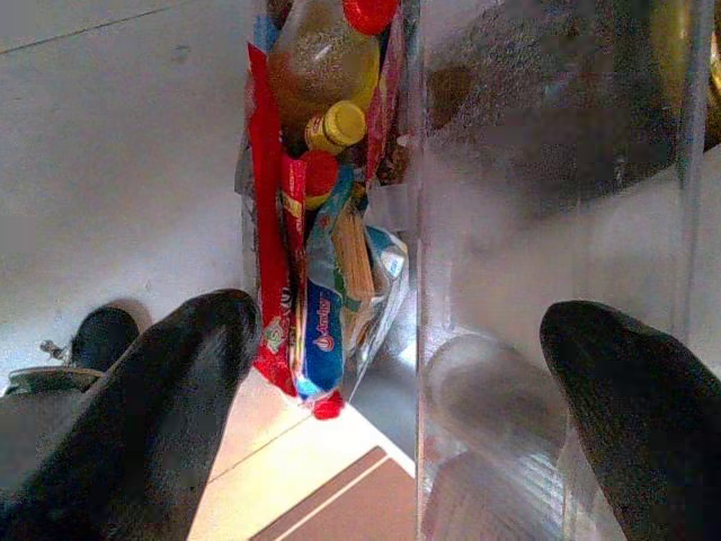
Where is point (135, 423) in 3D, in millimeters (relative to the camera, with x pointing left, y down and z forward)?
(30, 21, 60)

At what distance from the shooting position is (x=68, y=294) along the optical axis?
55.0 cm

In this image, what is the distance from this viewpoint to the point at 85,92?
20.97 inches

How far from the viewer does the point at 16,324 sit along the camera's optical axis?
1.742 feet

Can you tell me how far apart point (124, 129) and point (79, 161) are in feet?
0.213

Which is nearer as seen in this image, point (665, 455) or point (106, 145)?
point (665, 455)

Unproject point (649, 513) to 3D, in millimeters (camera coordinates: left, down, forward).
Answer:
(-42, 36, 67)

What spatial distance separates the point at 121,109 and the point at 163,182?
96mm

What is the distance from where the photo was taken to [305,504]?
2.427 feet

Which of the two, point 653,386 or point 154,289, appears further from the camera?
point 154,289

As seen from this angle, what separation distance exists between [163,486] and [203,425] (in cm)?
1.4

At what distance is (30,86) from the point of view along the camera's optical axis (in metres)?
0.511

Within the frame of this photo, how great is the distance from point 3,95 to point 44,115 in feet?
0.130

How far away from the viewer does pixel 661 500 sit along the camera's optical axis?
67mm

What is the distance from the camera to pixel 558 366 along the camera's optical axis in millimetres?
87

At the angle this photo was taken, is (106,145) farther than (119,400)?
Yes

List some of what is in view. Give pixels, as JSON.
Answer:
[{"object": "yellow-capped bottle", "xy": [339, 124]}]

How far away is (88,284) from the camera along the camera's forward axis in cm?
55.7
